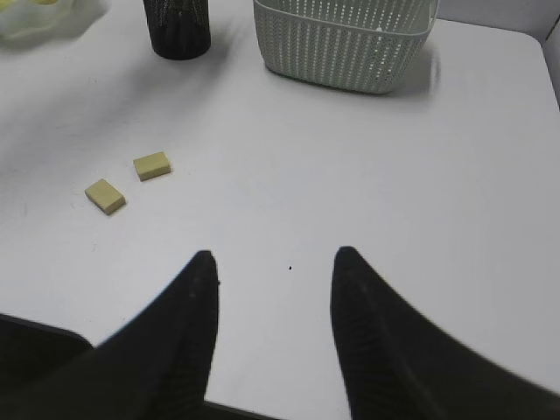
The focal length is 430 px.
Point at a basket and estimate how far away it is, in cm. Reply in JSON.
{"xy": [359, 45], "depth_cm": 45.6}
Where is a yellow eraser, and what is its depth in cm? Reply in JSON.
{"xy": [101, 192], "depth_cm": 39.0}
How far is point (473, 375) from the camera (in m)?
0.065
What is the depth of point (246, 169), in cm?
43.0
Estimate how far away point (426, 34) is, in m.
0.442
